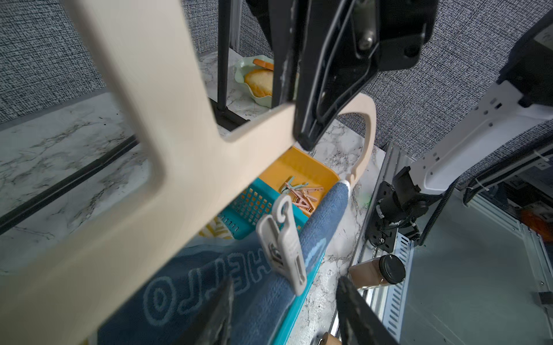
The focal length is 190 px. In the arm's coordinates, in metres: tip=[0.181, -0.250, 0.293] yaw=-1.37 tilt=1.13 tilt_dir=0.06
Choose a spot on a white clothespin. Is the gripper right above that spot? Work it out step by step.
White clothespin: pixel (284, 248)
Spot straight below the gripper: (274, 289)
Gap right in the picture ≈ -0.002 m
Gap up in the picture ≈ 0.014 m
Picture right, in the arm's axes = (cos(yaw), sin(yaw)) = (cos(-1.37), sin(-1.37)) = (0.199, -0.980)
Picture up, in the arm's axes = (-sin(yaw), cos(yaw)) = (0.980, 0.199)
Move = gap right · picture right + gap up · picture up = -0.002 · (0.199, -0.980) + 0.014 · (0.980, 0.199) = (0.013, 0.005) m
Goal = tip + move = (0.181, -0.250) + (0.013, 0.005) = (0.194, -0.245) m
Length of the move = √(0.013² + 0.005²) = 0.014 m
Lined up (within 0.02 m)? 0.014 < 0.02, so yes
